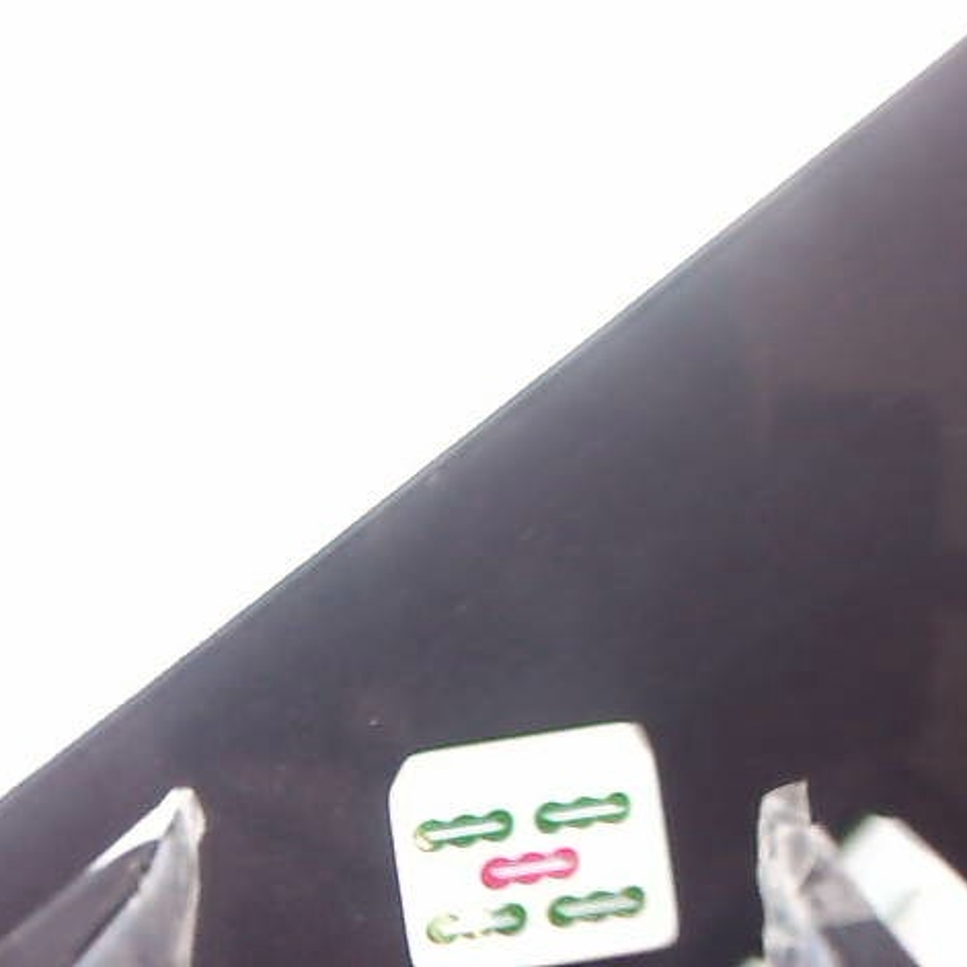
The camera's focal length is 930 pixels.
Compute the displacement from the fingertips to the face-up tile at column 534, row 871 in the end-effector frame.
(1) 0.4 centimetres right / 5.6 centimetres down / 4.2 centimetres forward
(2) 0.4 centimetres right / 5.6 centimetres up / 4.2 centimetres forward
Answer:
1
